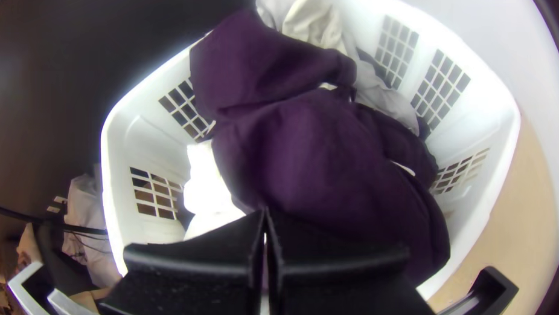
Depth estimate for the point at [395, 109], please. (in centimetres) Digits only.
36.4
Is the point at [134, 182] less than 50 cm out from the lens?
yes
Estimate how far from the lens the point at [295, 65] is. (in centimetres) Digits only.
18.1
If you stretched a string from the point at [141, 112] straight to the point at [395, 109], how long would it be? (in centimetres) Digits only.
46.9
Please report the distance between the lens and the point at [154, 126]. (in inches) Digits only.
12.4
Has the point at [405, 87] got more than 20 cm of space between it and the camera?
yes
